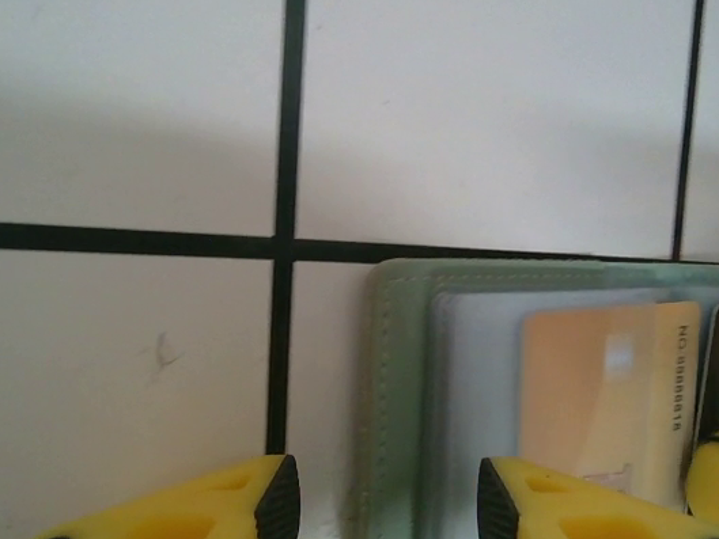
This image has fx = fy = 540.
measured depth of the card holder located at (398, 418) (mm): 103
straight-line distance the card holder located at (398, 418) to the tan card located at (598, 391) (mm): 44
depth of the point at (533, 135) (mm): 113
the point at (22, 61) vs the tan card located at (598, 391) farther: tan card located at (598, 391)
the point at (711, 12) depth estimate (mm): 130
